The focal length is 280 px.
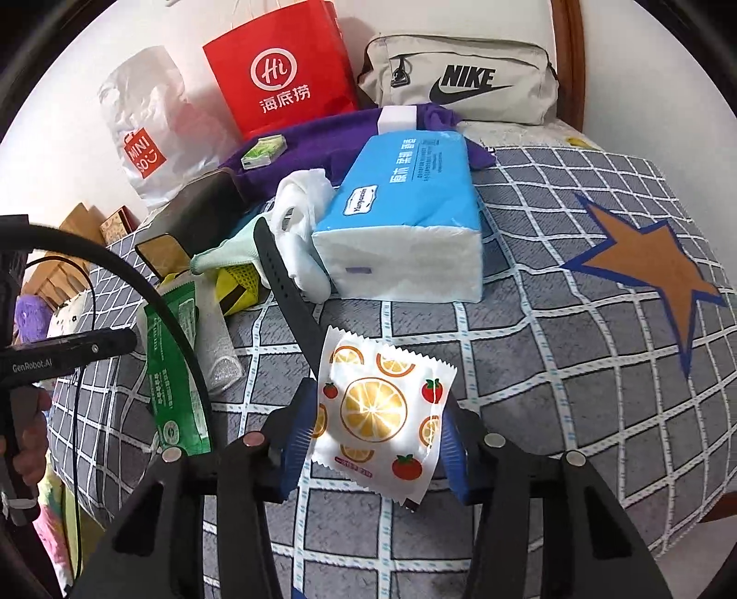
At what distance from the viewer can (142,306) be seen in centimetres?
17.6

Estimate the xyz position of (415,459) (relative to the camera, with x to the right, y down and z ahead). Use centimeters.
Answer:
(1.6, 5.7, 10.1)

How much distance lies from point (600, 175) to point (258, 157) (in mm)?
466

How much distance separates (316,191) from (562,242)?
179 millimetres

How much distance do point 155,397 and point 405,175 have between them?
22.2 cm

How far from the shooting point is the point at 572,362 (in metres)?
0.111

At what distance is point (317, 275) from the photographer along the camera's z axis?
6.43 inches

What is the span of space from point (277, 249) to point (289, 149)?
1.115 ft

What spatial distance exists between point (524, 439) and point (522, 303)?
78mm

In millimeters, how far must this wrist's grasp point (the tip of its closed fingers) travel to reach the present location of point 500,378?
62

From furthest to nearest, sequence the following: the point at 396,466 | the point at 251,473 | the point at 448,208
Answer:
the point at 448,208 → the point at 396,466 → the point at 251,473

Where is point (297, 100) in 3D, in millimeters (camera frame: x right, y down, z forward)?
(-135, -371, 378)

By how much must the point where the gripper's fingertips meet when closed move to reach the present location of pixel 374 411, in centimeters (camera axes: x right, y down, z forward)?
(-0.1, 0.3, -2.1)

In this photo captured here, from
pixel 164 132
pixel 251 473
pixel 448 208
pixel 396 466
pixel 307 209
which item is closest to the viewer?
pixel 251 473

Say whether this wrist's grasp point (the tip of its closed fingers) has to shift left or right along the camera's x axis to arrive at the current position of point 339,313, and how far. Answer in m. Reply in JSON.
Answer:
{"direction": "left", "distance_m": 0.022}

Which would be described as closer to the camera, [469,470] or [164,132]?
[469,470]

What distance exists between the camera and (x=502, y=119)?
1.165 feet

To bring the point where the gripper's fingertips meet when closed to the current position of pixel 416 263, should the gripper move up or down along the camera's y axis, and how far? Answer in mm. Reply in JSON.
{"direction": "up", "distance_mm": 62}

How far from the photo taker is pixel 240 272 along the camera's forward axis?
0.194 meters

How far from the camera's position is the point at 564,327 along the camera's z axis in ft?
0.414

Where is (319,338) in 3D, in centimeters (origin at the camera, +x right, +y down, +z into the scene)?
(-2.8, 1.3, 14.3)

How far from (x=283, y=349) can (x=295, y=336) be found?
0.025 m

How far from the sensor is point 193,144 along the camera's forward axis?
1.205 feet

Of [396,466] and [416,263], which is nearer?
[396,466]

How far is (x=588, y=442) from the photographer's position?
0.088m

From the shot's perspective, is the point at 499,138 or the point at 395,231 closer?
the point at 395,231

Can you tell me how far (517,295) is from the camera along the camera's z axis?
0.153 metres
